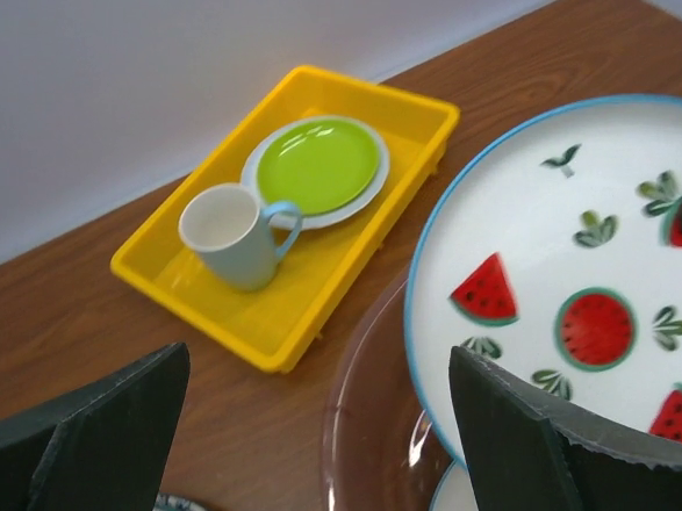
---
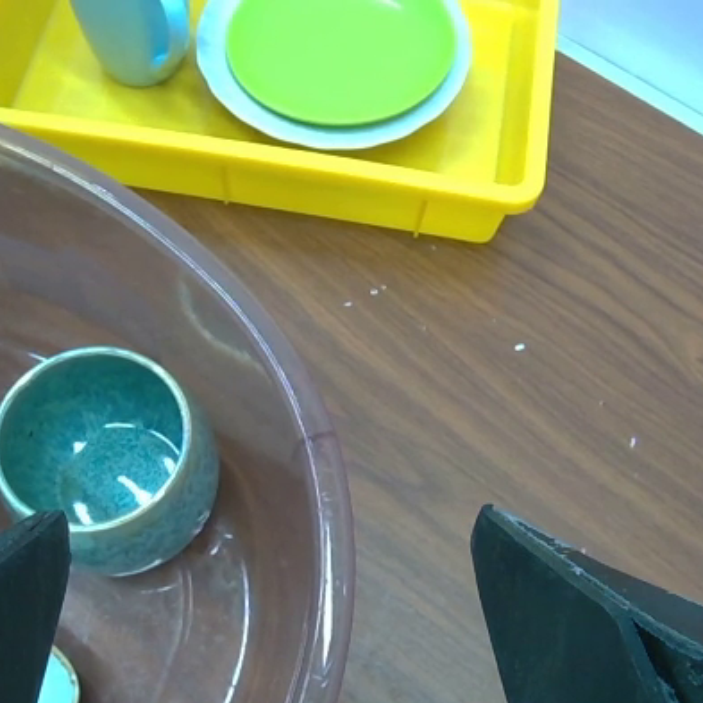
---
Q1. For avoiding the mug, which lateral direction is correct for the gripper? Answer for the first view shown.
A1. Right

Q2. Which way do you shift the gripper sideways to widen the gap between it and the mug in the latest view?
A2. Right

